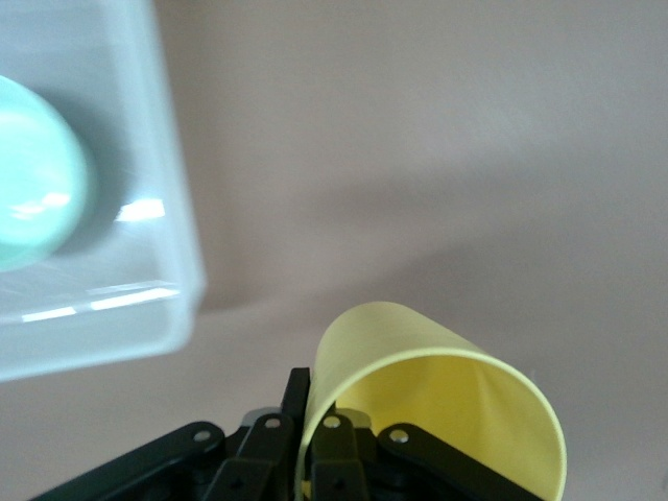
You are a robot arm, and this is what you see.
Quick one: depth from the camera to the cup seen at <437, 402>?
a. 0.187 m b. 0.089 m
a. 0.187 m
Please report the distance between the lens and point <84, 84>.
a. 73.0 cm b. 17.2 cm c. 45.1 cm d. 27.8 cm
d. 27.8 cm
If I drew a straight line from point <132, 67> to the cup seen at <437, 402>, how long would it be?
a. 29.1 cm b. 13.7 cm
a. 29.1 cm
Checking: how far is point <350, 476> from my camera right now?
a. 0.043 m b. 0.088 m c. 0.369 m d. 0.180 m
b. 0.088 m
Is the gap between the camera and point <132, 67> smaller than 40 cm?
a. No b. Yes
b. Yes
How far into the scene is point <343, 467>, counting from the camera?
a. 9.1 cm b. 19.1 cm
a. 9.1 cm
